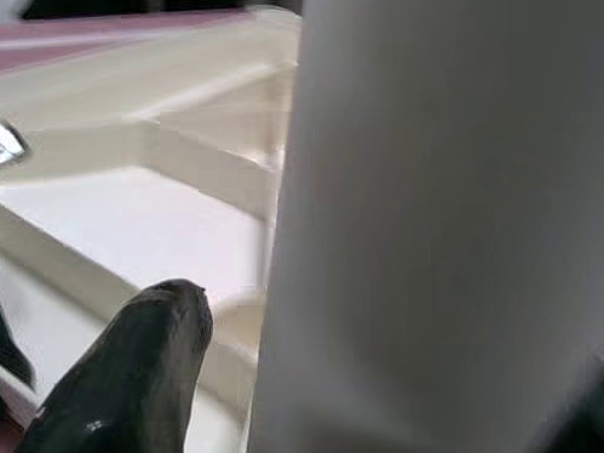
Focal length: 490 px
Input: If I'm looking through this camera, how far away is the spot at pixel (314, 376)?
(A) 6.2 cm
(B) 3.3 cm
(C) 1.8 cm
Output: A
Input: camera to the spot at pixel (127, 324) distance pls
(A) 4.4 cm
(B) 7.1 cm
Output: B
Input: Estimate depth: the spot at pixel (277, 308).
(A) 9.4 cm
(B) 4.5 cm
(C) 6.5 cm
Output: C
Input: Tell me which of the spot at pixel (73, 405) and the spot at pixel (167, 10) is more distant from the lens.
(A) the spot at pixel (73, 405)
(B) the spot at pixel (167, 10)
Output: B
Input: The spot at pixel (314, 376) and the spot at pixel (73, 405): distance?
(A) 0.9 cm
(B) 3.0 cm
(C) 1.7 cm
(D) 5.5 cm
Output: B
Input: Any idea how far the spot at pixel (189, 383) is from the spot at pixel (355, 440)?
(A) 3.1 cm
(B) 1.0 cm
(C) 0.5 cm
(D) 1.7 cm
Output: A
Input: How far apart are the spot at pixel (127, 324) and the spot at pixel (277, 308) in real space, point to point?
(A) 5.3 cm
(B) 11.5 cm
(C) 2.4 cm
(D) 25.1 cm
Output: C
